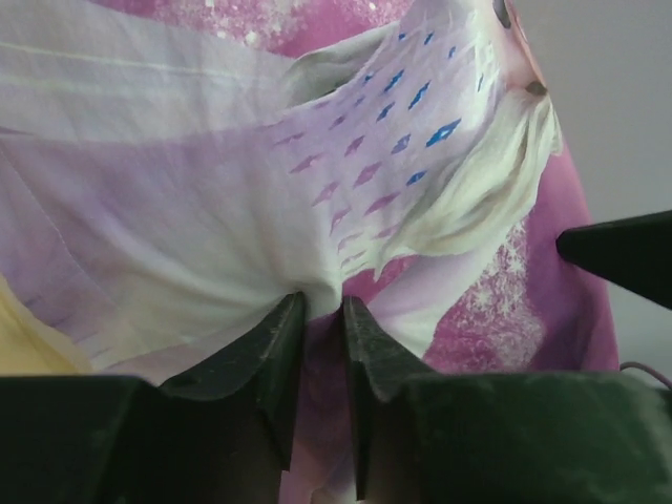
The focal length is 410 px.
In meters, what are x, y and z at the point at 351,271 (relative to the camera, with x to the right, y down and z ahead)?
(0.004, 0.004, 0.136)

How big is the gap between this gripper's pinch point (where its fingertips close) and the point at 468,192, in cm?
6.7

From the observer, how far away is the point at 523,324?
0.161 metres

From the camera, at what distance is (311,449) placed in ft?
0.446

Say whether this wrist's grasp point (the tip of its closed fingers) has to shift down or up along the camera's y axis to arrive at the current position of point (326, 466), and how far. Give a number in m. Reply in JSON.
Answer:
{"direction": "down", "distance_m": 0.054}

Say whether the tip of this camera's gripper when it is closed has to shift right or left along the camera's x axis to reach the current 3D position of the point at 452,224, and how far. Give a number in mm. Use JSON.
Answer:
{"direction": "right", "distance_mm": 47}

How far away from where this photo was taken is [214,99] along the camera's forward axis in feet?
0.407

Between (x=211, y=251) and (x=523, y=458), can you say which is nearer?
(x=523, y=458)

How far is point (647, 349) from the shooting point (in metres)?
0.635

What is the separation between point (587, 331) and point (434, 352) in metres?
0.100

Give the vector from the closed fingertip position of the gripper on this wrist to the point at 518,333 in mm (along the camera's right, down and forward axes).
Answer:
(76, 13, 10)

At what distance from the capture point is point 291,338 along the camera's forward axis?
0.112 meters

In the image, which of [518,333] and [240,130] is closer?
[240,130]

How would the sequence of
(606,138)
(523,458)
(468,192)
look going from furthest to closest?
1. (606,138)
2. (468,192)
3. (523,458)

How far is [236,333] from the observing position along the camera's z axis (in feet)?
0.454

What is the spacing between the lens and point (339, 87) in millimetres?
132

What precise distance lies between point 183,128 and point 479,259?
0.371 ft

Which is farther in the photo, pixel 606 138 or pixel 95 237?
pixel 606 138

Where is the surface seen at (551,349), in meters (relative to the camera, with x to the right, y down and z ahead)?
(0.091, 0.039, 0.174)

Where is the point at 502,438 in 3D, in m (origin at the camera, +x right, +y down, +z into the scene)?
(0.013, 0.014, 0.031)

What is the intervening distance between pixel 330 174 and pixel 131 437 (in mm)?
105

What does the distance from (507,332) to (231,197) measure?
0.371 feet

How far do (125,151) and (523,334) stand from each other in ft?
0.511

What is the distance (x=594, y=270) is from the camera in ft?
0.618

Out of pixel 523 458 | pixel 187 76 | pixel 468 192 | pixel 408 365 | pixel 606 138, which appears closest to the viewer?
pixel 523 458

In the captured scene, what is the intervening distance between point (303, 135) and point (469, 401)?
0.109 metres

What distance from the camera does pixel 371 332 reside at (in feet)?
0.342
